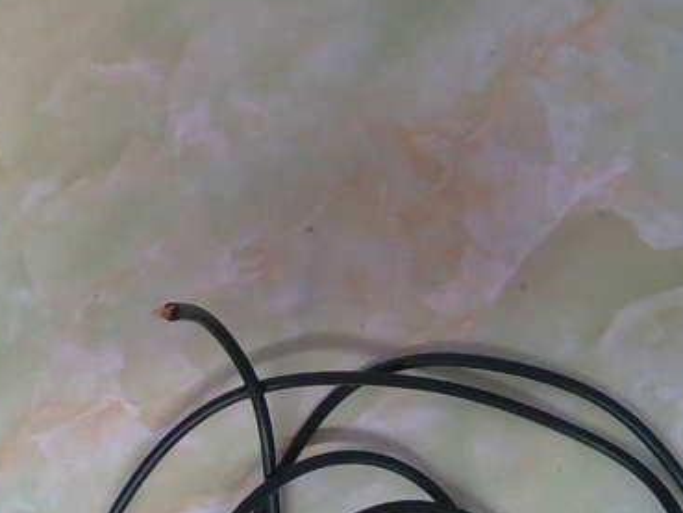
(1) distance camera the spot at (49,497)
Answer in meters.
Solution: 0.181 m from the camera.
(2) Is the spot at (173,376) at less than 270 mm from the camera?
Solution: Yep
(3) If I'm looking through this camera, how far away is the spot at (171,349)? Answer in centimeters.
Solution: 18.3 cm, roughly.
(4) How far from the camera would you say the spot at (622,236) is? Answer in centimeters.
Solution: That's 17.5 cm.
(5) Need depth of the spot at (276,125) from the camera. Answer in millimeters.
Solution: The depth is 188 mm.
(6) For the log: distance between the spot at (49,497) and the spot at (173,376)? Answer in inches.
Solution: Approximately 1.8 in.
